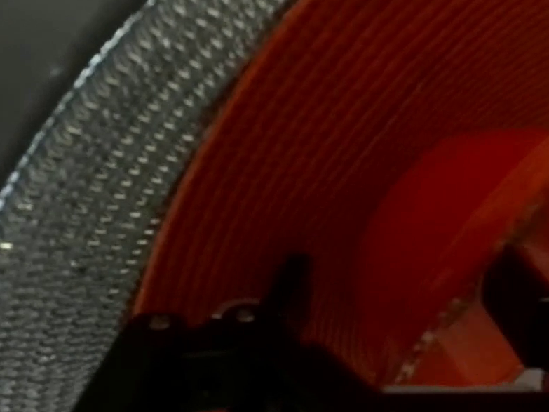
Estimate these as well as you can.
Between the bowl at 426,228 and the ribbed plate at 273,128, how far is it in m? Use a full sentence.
The real-world distance between the ribbed plate at 273,128 and the bowl at 426,228 is approximately 0.059 m.
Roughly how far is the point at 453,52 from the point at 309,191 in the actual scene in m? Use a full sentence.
Going straight from the point at 453,52 to the point at 309,191 covers 0.059 m.
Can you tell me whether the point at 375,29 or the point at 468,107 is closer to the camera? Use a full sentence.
For the point at 375,29 versus the point at 468,107, closer to the camera is the point at 375,29.
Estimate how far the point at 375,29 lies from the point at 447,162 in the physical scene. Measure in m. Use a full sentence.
distance from the point at 447,162 to the point at 375,29 is roughly 0.056 m
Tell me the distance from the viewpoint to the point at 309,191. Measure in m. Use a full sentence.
The distance between the lens and the point at 309,191 is 0.150 m.
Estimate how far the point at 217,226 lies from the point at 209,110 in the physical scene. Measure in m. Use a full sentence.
The actual distance between the point at 209,110 and the point at 217,226 is close to 0.034 m.
